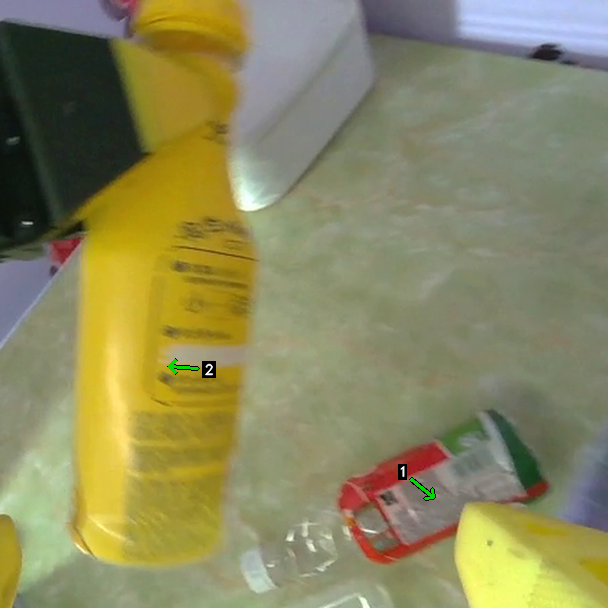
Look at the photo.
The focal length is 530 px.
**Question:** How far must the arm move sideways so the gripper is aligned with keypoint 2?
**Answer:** Left by 2.1 centimeters.

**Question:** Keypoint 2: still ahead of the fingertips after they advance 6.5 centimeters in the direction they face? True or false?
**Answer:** True.

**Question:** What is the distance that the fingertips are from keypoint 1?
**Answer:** 27.8 centimeters.

